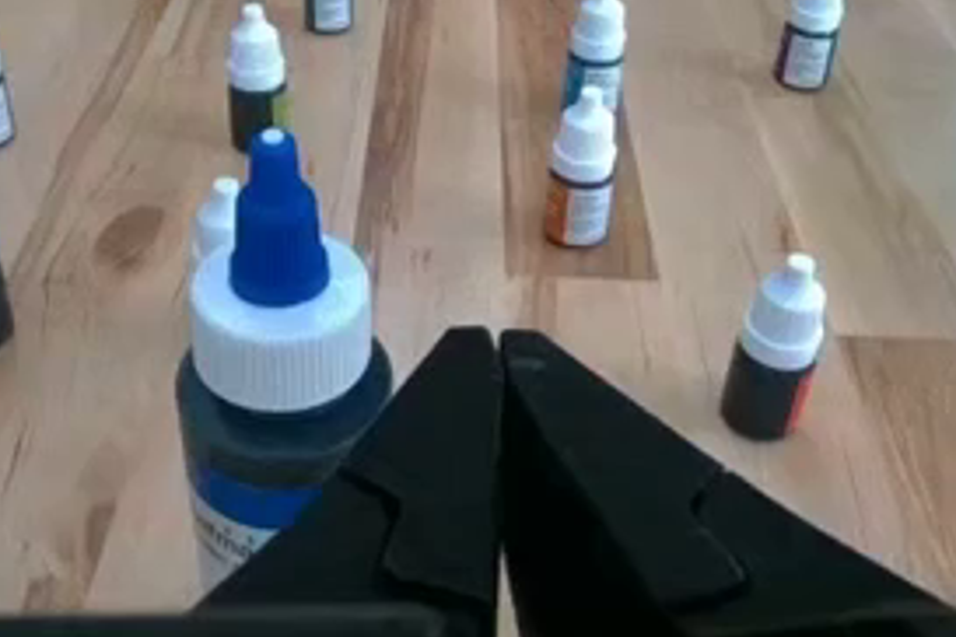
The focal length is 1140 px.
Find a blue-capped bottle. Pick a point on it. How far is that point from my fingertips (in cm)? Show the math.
Where the fingertips would meet: pixel (508, 375), depth ≈ 10.9 cm
Blue-capped bottle: pixel (288, 372), depth ≈ 16.7 cm
Forward = object depth − fingertip depth = 16.7 − 10.9 = 5.8 cm
Right of the fingertips ≈ -2.6 cm
Down from the fingertips ≈ 1.0 cm
Distance = √(forward² + right² + down²) = √(5.8² + (-2.6)² + 1.0²) = 6.4 cm
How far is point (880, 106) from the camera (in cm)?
40.7
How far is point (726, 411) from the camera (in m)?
0.279
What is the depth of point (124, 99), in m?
0.402
